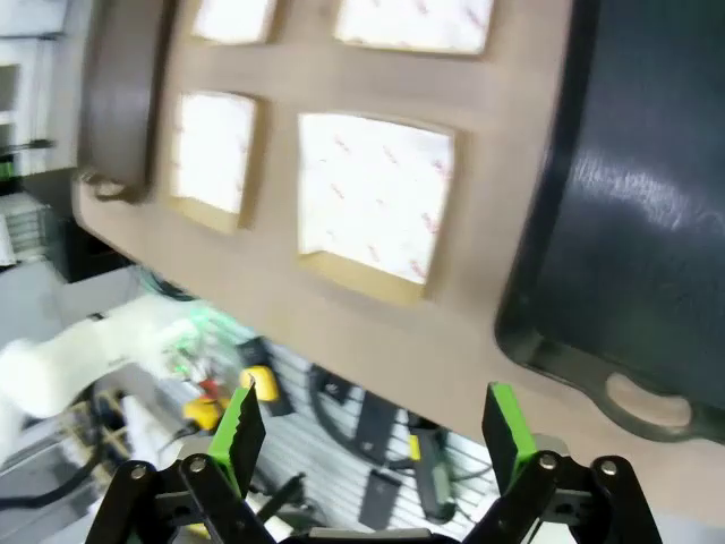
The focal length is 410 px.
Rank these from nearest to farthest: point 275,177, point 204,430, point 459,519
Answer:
point 275,177 → point 459,519 → point 204,430

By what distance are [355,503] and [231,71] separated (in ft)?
2.395

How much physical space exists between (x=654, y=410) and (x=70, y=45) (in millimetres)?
3844

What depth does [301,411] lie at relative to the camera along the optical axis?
69.4 cm

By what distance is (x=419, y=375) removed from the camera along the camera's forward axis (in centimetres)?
37.8

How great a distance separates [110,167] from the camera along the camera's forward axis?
577 millimetres

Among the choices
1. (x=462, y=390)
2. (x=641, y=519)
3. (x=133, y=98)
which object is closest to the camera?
(x=641, y=519)

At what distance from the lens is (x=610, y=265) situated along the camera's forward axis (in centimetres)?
26.1

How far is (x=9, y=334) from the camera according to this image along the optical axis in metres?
2.912

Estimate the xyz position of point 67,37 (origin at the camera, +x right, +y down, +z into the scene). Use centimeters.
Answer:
(-246.7, -202.5, 232.4)

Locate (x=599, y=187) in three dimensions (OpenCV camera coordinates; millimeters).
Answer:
(166, -66, 251)

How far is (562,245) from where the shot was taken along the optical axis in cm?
27.6

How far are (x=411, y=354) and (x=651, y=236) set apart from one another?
0.232 metres

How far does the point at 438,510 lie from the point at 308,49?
0.623m

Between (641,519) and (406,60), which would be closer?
(641,519)

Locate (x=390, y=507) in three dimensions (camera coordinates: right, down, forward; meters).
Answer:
(0.046, 0.395, 0.645)

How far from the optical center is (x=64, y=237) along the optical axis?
113.9 centimetres

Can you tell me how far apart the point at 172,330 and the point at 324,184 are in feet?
1.786

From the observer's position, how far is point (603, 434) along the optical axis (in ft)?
0.978

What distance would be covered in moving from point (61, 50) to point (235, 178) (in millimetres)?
3634

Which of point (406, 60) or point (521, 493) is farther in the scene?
point (406, 60)

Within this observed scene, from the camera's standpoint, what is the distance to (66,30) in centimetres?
232.2
